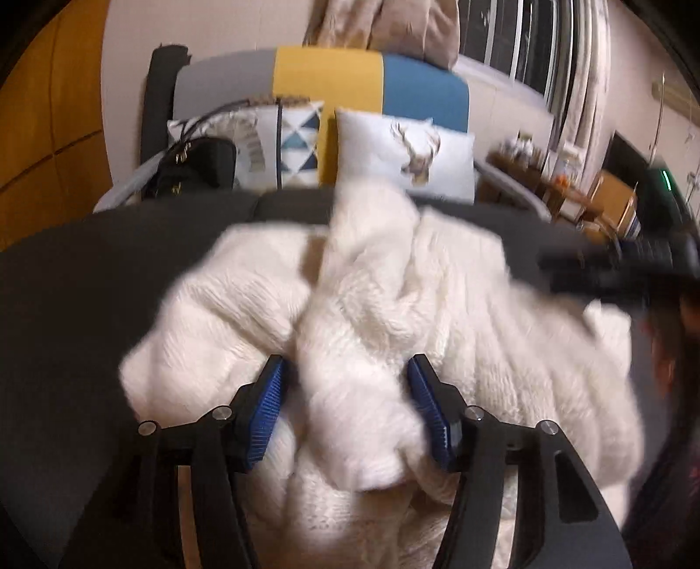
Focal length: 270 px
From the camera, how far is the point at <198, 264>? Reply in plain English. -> About 244 millimetres.
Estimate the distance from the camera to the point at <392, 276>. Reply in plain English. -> It's 132 millimetres away.
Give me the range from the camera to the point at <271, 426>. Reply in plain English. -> I'd say 89 millimetres.
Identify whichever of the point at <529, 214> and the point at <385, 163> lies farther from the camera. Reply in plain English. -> The point at <385, 163> is more distant.
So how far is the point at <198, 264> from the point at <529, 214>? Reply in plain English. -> 601 millimetres or so.
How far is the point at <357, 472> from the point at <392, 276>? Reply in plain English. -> Roughly 90 millimetres.
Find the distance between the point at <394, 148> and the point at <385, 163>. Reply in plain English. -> It's about 59 millimetres.
